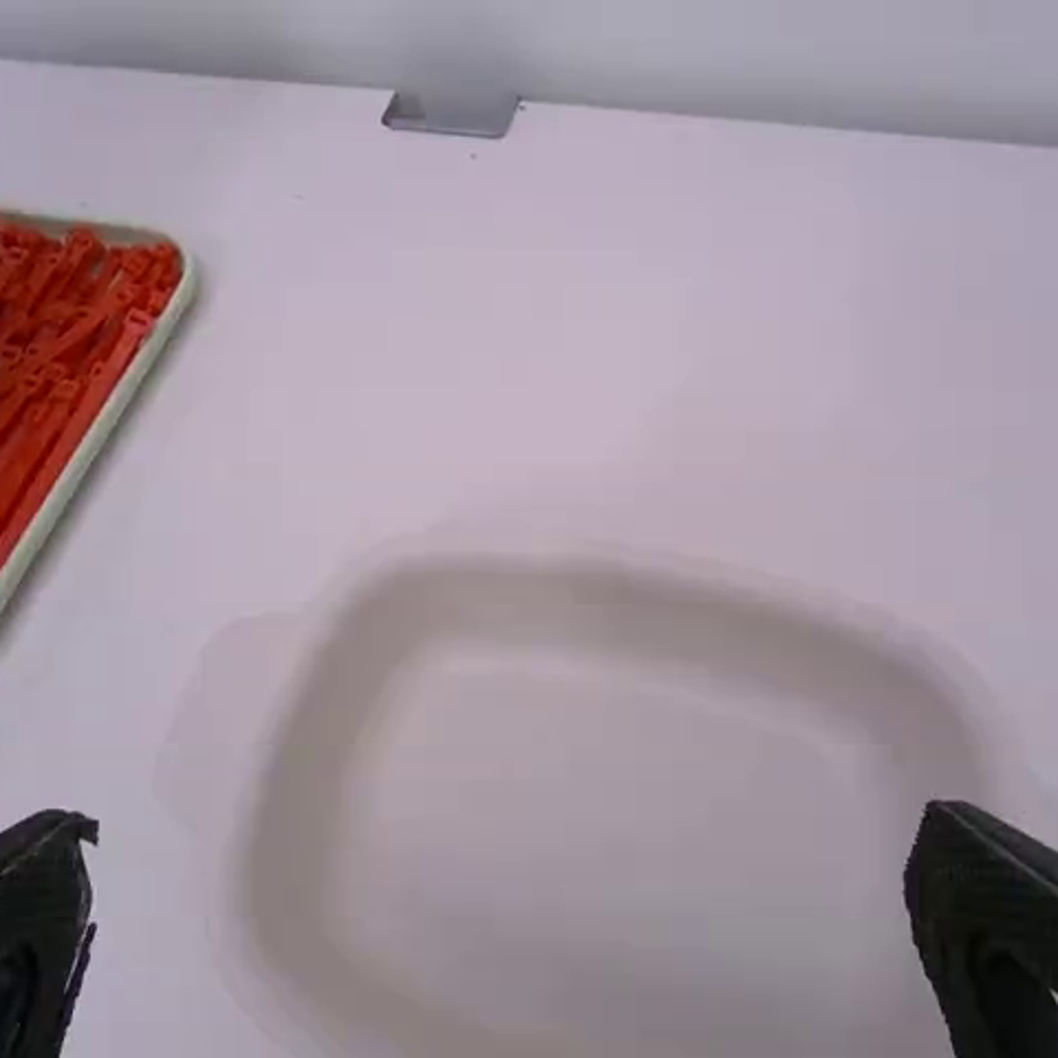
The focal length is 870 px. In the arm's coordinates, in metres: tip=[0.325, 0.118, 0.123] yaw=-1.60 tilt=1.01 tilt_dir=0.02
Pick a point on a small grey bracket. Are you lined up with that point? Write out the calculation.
Small grey bracket: at (455, 115)
Going straight down, the gripper lands at: (556, 979)
Offset right in the image ≈ -0.035 m
Offset up in the image ≈ 0.387 m
Image right, in the arm's axes = (cos(yaw), sin(yaw)) = (cos(-1.60), sin(-1.60)) = (-0.029, -1.000)
Image up, in the arm's axes = (-sin(yaw), cos(yaw)) = (1.000, -0.029)
Move = offset right * image right + offset up * image up = -0.035 * (-0.029, -1.000) + 0.387 * (1.000, -0.029) = (0.388, 0.024) m
Goal = tip + move = (0.325, 0.118) + (0.388, 0.024) = (0.713, 0.142) m
Distance to move = sqrt(0.388^2 + 0.024^2) = 0.389 m
Lined up (within 0.02 m)? 0.389 >= 0.02, so no
